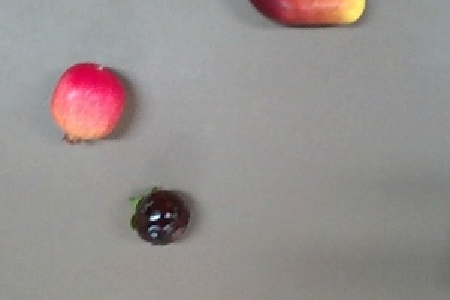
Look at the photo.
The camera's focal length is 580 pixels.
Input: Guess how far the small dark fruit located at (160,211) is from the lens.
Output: It's about 61.4 cm away.
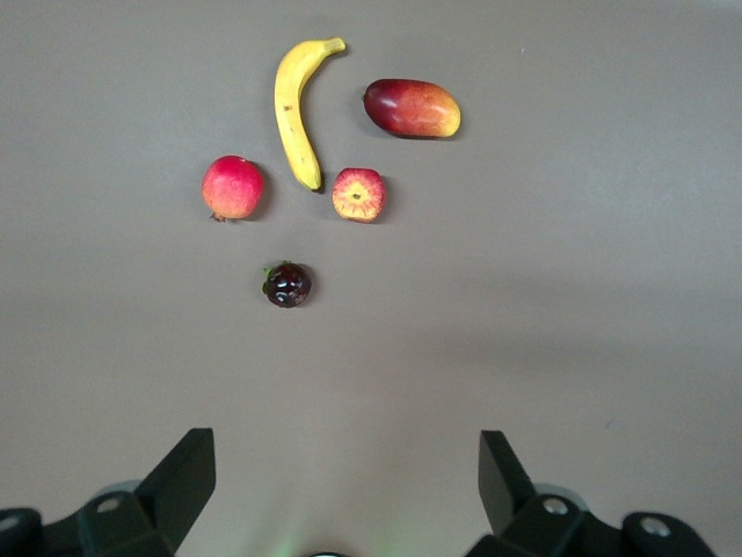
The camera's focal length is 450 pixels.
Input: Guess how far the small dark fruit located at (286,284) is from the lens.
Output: It's about 58.8 cm away.
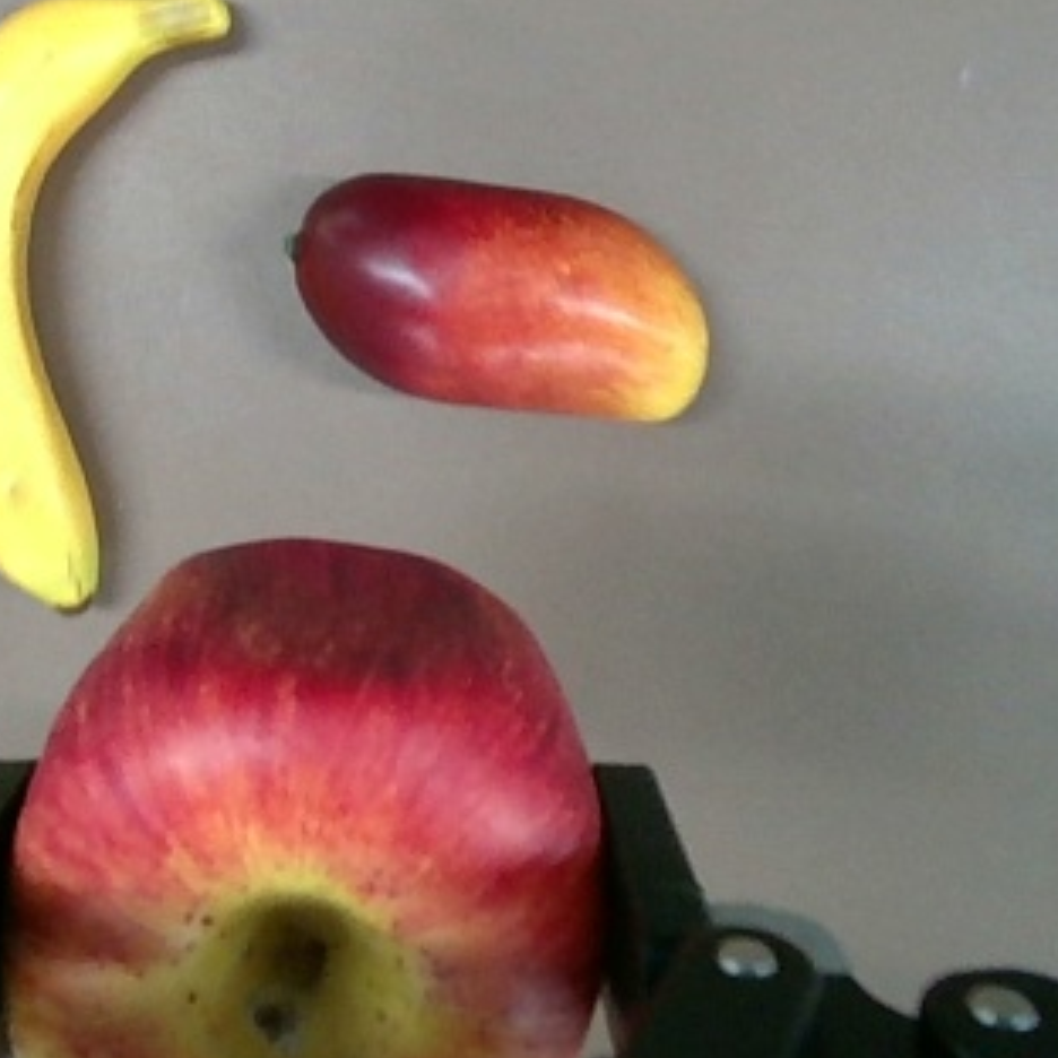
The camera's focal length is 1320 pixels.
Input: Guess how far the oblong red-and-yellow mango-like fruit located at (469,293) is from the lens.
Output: It's about 35.6 cm away.
